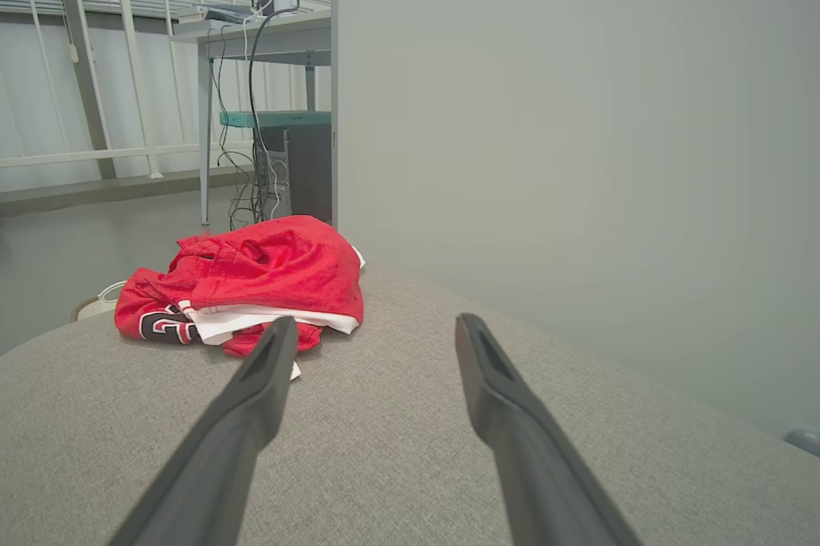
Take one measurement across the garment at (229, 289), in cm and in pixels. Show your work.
Real size ≈ 23.9 cm
Edge pixels: (118, 301), (358, 276)
Apparent size = √((358 − 118)² + (301 − 276)²) = 241 px
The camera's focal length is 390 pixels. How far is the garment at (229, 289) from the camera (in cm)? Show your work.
Distance = focal length × real size / apparent size = 390 × 23.9 / 241 = 38.7 cm
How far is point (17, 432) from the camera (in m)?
0.289
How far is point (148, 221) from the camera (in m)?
2.076
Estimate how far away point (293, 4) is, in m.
1.113
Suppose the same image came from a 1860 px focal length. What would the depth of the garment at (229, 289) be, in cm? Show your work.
Distance = focal length × real size / apparent size = 1860 × 23.9 / 241 = 184.5 cm
